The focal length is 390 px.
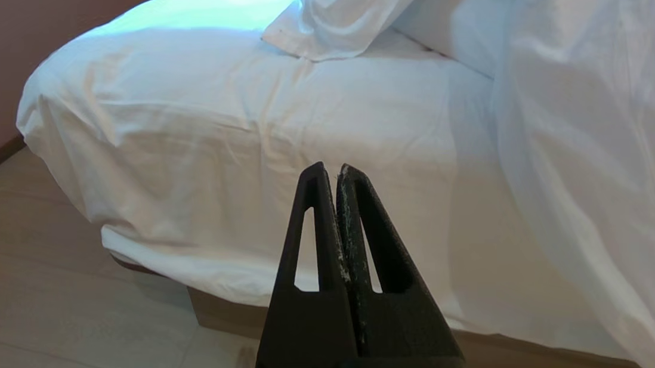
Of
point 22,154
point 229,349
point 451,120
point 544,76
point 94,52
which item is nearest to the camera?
point 544,76

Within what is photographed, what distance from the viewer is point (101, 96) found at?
463 millimetres

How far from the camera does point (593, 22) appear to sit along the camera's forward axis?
0.251 meters

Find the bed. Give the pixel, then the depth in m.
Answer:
(193, 155), 0.453 m

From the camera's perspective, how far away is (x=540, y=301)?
43.8cm

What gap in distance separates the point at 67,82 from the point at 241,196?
0.262 metres

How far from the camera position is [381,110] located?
1.355ft

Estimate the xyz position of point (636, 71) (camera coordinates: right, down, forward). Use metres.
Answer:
(0.178, -0.065, 0.231)

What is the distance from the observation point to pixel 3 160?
1.196 m

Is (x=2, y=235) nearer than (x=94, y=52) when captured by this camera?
No

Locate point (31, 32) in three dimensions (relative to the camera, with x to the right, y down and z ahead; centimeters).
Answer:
(-99.2, -50.9, 124.4)

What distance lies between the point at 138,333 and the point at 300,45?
684 mm

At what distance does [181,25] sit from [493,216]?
47.6cm

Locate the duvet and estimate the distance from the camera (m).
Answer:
(592, 155), 0.258 m

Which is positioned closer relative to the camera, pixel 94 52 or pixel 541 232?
pixel 541 232

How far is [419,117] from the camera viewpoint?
1.326 ft

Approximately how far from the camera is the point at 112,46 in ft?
1.638

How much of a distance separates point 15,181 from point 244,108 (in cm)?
111.3

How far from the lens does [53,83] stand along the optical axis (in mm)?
467
